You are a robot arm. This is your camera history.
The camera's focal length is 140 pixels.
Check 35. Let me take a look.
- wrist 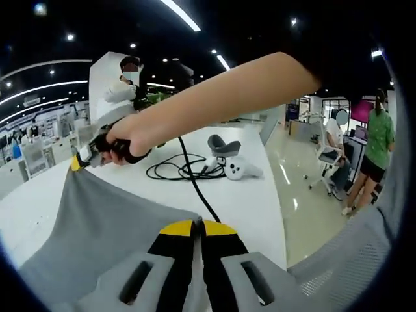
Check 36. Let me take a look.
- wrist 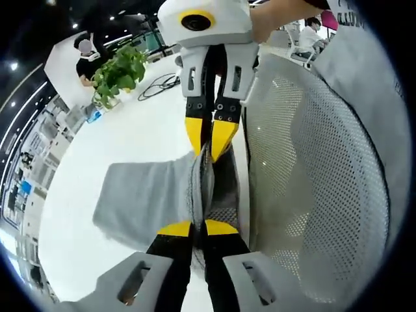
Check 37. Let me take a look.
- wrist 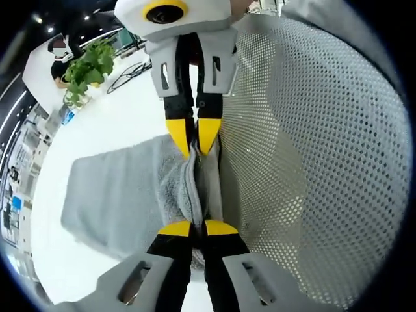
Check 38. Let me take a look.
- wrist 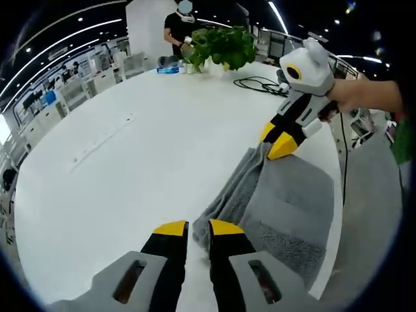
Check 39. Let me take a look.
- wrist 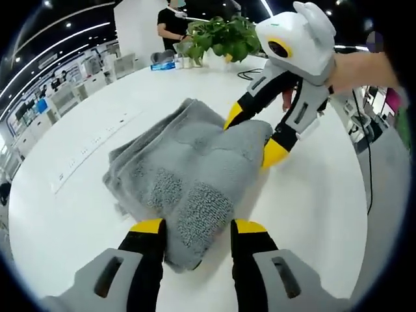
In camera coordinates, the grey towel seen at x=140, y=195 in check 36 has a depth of 265 mm.
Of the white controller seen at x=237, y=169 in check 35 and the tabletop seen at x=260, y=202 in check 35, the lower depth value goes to the tabletop.
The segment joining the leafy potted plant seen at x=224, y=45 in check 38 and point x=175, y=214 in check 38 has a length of 666 mm.
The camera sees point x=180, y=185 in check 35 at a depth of 427 mm.
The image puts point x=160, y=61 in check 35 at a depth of 3535 mm.
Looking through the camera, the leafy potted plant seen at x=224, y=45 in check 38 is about 461 mm away.
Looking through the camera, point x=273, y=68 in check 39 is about 136 mm away.
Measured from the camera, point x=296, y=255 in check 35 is 776 mm away.
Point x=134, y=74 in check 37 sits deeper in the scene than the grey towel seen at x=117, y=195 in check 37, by 305 mm.
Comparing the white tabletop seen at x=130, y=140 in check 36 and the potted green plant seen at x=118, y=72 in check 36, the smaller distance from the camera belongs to the white tabletop.
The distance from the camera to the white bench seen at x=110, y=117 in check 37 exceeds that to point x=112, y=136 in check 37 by 56 mm.
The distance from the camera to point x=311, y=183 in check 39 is 161 mm.
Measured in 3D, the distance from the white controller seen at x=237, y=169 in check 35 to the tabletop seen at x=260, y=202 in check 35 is 148 mm.
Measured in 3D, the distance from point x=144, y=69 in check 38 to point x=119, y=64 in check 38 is 553 mm.
